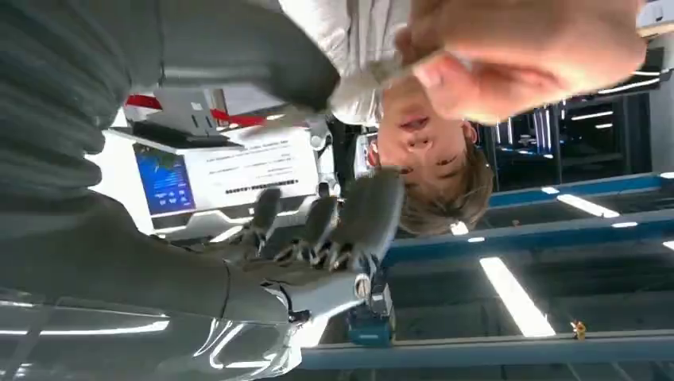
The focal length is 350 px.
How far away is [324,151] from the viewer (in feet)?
6.23
